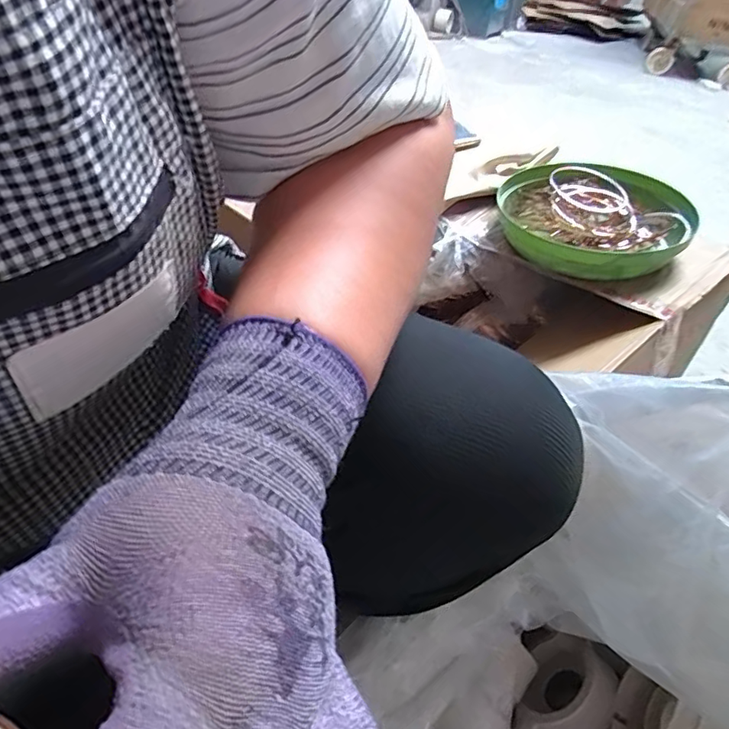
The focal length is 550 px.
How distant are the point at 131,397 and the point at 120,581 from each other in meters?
0.138

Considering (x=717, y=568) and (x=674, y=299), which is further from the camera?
(x=674, y=299)

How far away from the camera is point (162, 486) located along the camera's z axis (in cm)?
15.4

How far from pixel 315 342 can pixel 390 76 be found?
0.428 feet

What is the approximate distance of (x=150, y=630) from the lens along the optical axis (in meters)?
0.129

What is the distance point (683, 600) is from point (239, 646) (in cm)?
29.8

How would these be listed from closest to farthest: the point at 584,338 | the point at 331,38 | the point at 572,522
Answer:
the point at 331,38, the point at 572,522, the point at 584,338

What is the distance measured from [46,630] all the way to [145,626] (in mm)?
31

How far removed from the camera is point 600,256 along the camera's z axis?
0.620 meters

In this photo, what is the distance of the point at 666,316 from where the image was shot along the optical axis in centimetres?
56.6

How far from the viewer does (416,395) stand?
35.9 cm

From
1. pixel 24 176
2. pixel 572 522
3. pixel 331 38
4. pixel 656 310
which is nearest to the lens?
pixel 24 176

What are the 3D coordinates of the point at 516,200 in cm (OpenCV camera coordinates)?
(20.7, -22.2, 74.0)

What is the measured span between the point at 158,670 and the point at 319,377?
110 mm

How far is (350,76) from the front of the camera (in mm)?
232

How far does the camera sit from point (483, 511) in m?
0.332

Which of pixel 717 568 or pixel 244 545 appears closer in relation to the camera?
pixel 244 545

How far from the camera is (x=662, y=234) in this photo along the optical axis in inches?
25.69

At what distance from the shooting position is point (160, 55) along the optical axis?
17.0 centimetres

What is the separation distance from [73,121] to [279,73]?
10.7 centimetres

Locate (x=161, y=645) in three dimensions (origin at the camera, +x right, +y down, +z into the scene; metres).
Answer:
(-0.047, 0.065, 0.126)

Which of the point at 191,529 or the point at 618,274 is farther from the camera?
the point at 618,274

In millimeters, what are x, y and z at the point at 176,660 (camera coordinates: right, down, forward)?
(-43, 67, 124)
